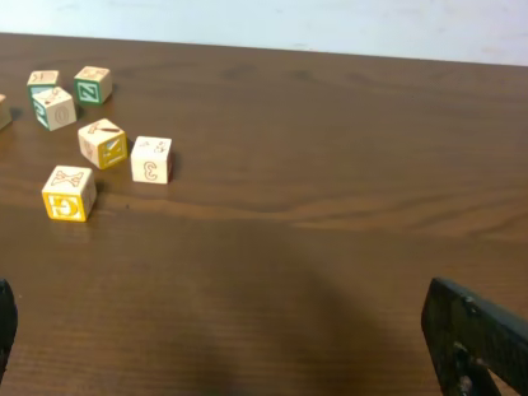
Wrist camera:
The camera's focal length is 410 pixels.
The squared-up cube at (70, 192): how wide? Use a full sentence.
The true width of the squared-up cube at (70, 192) is 40 mm.
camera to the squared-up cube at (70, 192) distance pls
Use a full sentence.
From the lens, the squared-up cube at (70, 192) is about 304 mm away.
